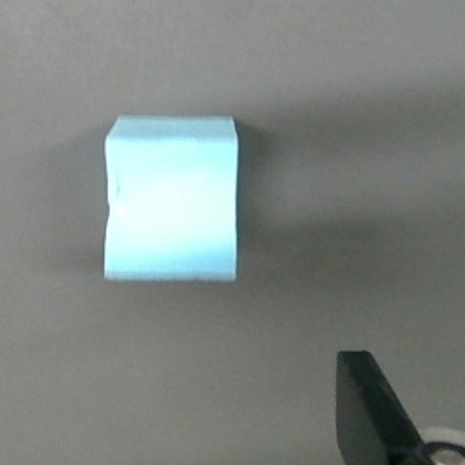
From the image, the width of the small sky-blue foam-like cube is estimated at 2.2 inches.
